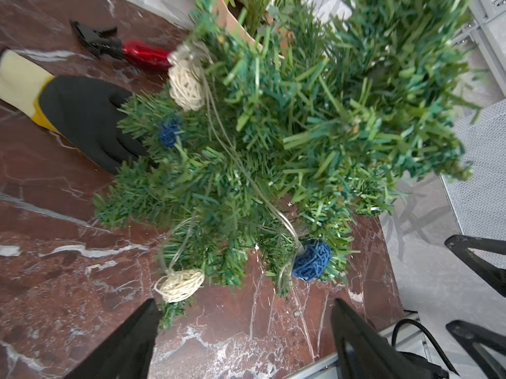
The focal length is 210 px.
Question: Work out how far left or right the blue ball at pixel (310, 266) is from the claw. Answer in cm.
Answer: right: 4.4

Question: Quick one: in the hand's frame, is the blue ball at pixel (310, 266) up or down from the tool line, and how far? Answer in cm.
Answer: down: 2.0

